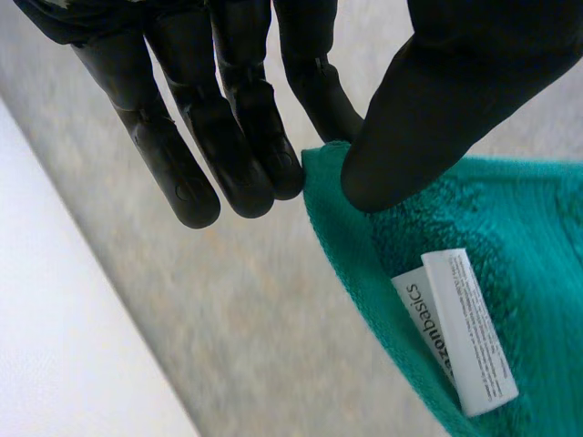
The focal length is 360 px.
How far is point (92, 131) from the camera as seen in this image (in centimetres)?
74.8

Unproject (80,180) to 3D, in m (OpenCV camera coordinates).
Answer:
(-0.440, -0.085, 0.737)

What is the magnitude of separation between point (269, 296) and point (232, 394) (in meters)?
0.20

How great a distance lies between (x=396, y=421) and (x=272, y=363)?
259 mm

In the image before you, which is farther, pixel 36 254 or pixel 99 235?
pixel 99 235

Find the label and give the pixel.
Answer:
(459, 332)

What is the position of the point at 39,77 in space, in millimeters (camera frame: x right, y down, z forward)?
(-543, -309, 761)

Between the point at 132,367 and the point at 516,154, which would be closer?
the point at 132,367

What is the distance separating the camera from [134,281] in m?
0.72

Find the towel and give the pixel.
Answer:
(509, 263)

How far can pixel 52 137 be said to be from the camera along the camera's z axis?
748 millimetres

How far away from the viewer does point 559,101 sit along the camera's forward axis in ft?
2.51

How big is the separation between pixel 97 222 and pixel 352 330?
0.56m

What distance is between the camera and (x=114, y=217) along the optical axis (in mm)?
728

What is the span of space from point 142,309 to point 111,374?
0.527 feet

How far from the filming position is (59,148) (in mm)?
745

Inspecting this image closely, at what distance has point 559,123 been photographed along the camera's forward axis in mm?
761

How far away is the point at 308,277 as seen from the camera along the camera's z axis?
712mm
